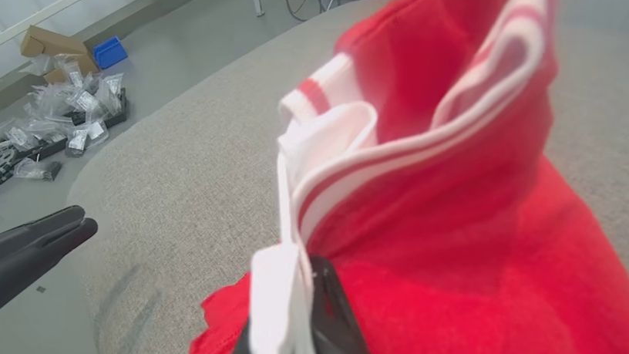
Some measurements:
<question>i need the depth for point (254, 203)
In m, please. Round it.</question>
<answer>0.32 m</answer>
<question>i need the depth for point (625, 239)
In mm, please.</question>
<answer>202 mm</answer>
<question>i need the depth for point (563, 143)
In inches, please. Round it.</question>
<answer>11 in</answer>
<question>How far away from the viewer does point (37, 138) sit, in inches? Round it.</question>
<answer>46 in</answer>
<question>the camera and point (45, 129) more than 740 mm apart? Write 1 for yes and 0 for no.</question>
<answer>1</answer>
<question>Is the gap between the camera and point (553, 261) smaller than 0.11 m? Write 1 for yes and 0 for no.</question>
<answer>0</answer>
